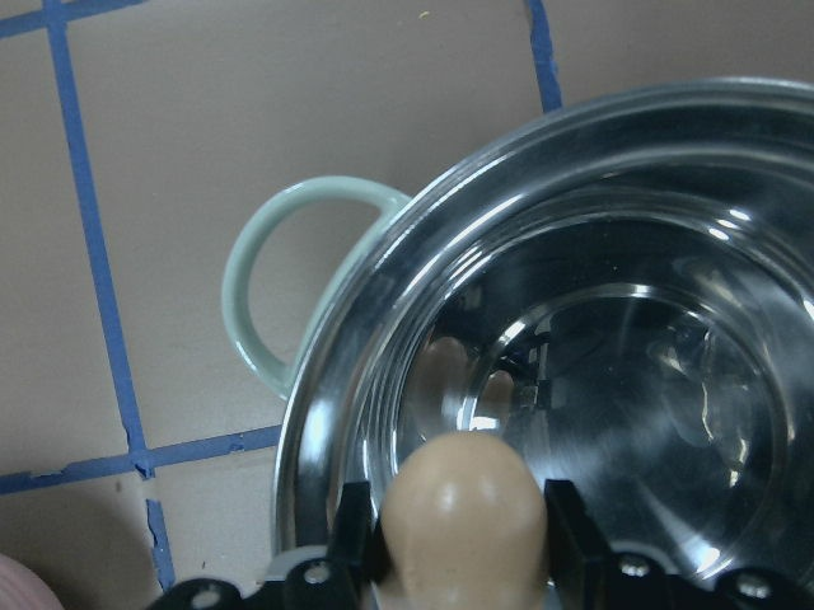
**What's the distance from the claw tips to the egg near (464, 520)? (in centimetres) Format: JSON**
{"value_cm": 2.7}

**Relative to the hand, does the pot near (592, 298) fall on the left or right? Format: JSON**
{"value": "right"}

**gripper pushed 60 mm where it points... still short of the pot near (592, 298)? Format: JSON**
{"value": true}

